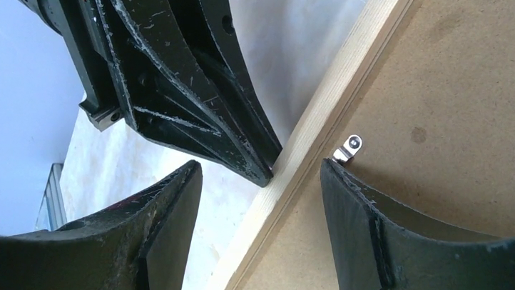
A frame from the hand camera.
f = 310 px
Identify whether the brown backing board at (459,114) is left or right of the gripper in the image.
right
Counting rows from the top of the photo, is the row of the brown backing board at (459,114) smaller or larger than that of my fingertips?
smaller
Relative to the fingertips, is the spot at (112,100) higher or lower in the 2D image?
higher
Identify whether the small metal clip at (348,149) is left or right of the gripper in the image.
right
